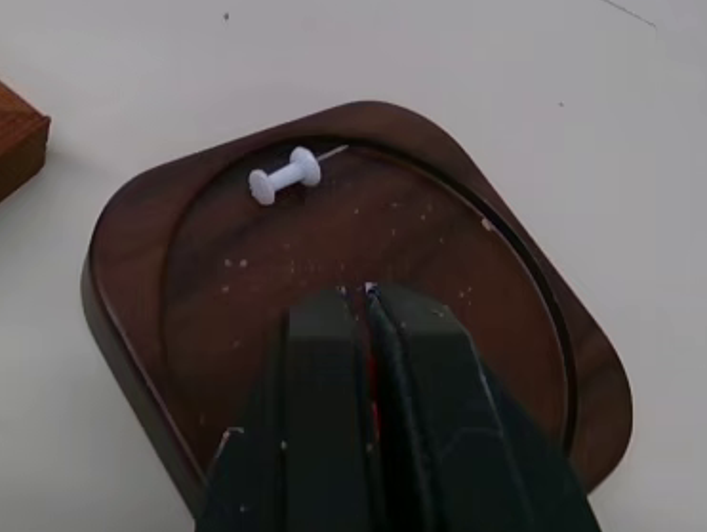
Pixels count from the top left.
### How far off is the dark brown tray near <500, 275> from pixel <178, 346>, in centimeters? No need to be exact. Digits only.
7

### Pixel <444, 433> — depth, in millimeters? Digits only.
67

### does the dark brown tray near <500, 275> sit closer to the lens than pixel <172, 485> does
Nope

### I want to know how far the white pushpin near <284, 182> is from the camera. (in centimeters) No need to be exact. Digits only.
15

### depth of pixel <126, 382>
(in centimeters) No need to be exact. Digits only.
12

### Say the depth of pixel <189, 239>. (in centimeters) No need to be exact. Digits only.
13

